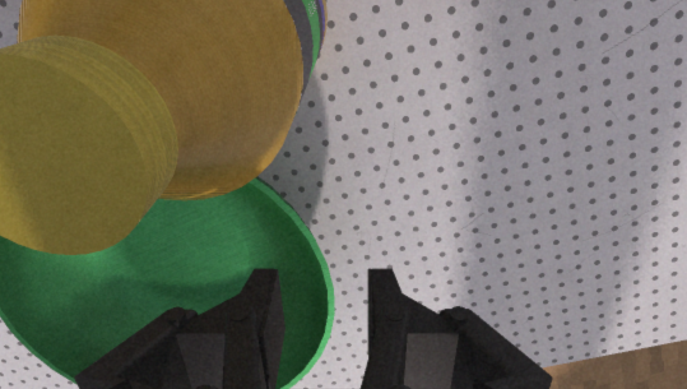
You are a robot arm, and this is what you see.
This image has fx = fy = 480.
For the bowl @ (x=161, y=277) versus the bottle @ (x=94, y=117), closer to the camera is the bottle.
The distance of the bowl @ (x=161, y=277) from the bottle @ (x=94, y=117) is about 8.5 inches.
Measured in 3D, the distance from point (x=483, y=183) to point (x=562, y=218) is 1.8 inches.
